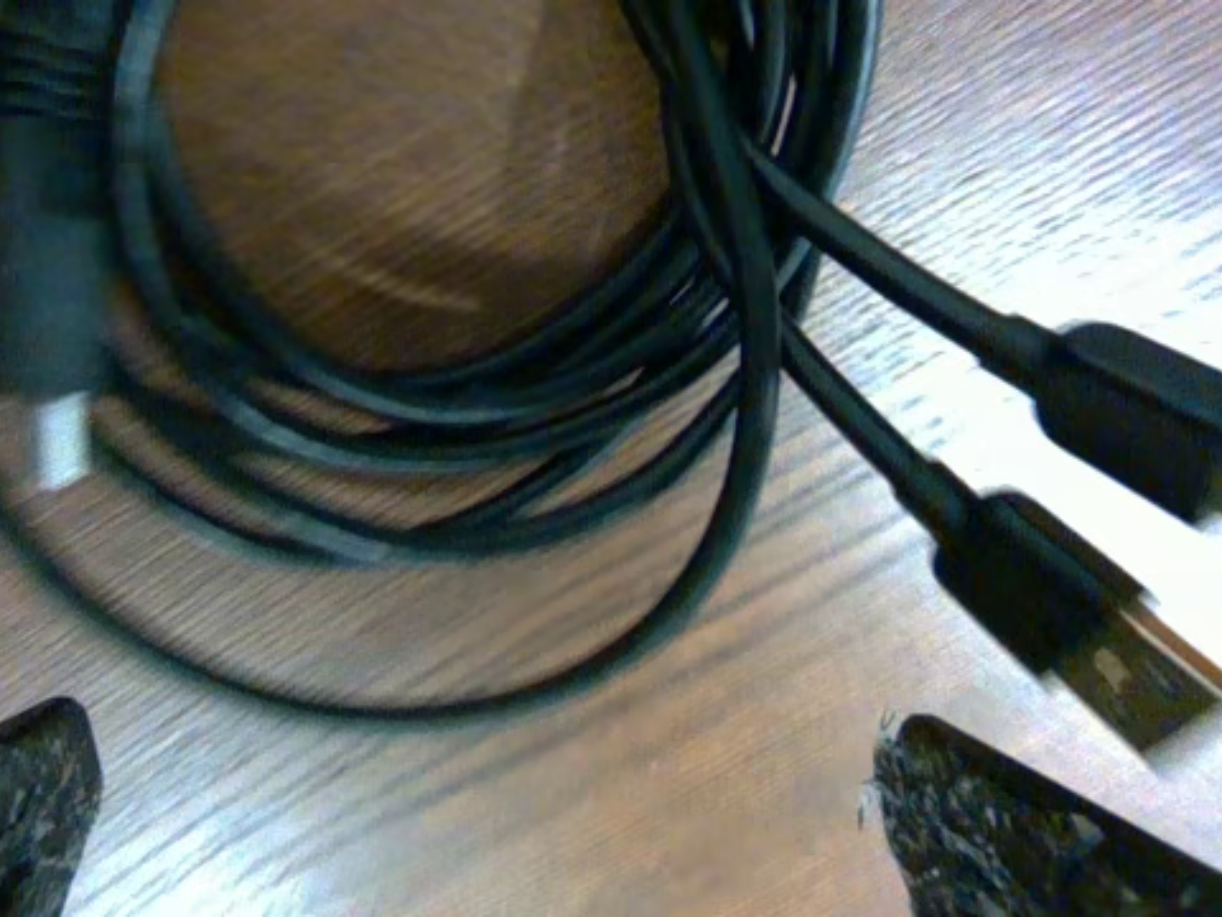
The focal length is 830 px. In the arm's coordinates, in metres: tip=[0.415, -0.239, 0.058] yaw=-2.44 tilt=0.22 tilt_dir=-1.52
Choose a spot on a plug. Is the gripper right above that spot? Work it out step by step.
Plug: pixel (1057, 602)
Spot straight below the gripper: (460, 555)
Gap right in the image ~ 0.062 m
Gap up in the image ~ 0.019 m (measured in the arm's xy plane; from this camera angle, the point appears below the landing spot)
Image right, in the arm's axes = (cos(yaw), sin(yaw)) = (cos(-2.44), sin(-2.44)) = (-0.764, -0.645)
Image up, in the arm's axes = (-sin(yaw), cos(yaw)) = (0.645, -0.764)
Move = gap right * image right + gap up * image up = 0.062 * (-0.764, -0.645) + 0.019 * (0.645, -0.764) = (-0.035, -0.055) m
Target = tip + move = (0.415, -0.239) + (-0.035, -0.055) = (0.380, -0.294) m
Distance to move = sqrt((-0.035)**2 + (-0.055)**2) = 0.065 m
Lined up (within 0.02 m)? 0.065 >= 0.02, so no
